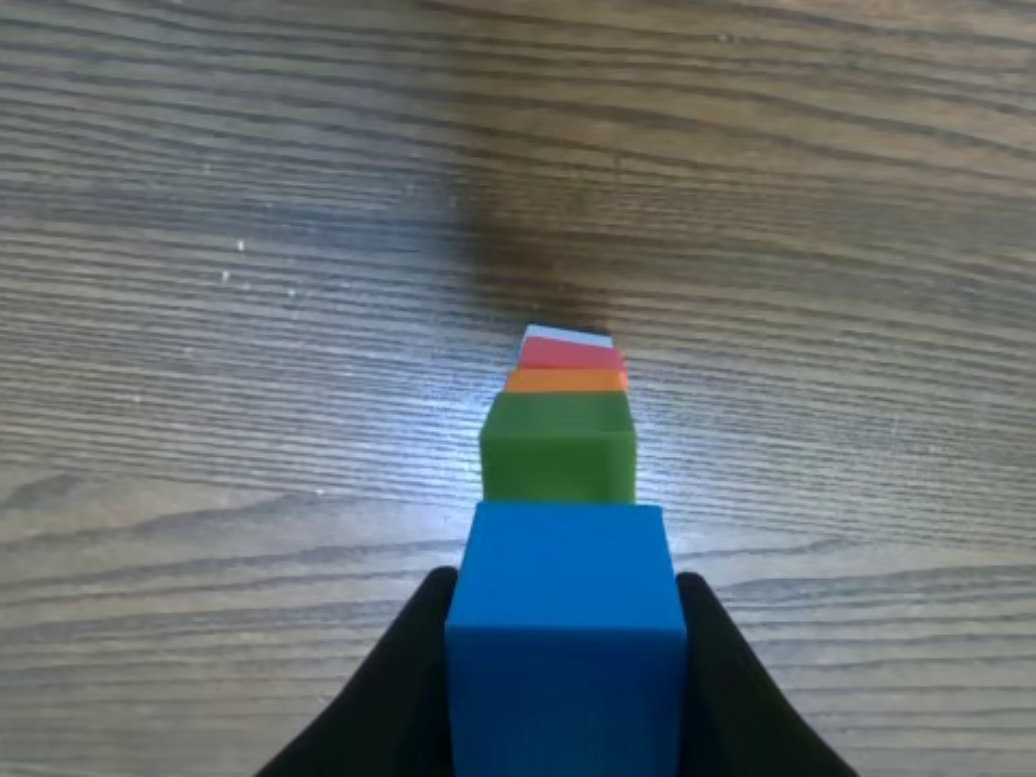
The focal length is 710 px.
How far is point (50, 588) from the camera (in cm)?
24.2
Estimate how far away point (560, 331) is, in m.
0.21
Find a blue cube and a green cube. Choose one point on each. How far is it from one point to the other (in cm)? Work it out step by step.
Blue cube: pixel (566, 637), depth ≈ 7.4 cm
Green cube: pixel (555, 434), depth ≈ 11.9 cm
Offset in the image plane ≈ 1.9 cm
Depth offset = 11.9 − 7.4 = 4.5 cm
Distance = √(offset in the image plane² + depth offset²) = √(1.9² + 4.5²) = 4.9 cm
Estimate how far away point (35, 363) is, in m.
0.22
